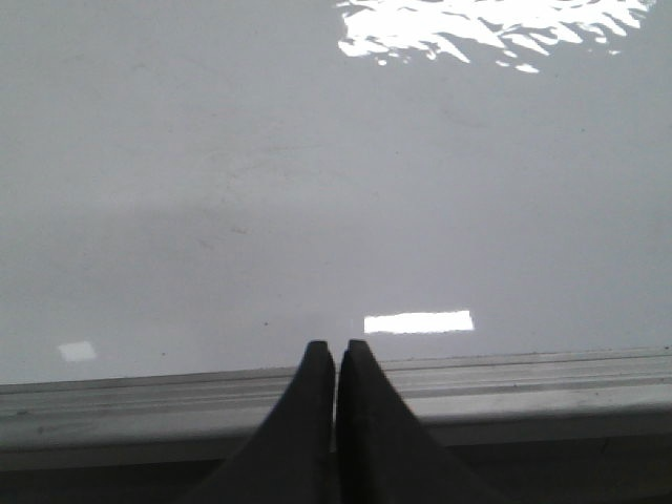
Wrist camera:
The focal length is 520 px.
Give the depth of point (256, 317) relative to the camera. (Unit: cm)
18.0 cm

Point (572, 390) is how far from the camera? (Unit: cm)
17.3 cm

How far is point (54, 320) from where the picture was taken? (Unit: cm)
17.9 cm

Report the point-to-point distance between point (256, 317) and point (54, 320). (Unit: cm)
6.9 cm

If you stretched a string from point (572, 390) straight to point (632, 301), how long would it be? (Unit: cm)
3.8 cm

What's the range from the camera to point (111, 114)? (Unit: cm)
18.7 cm

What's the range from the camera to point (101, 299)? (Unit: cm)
18.0 cm

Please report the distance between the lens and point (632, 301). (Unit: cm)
18.2 cm

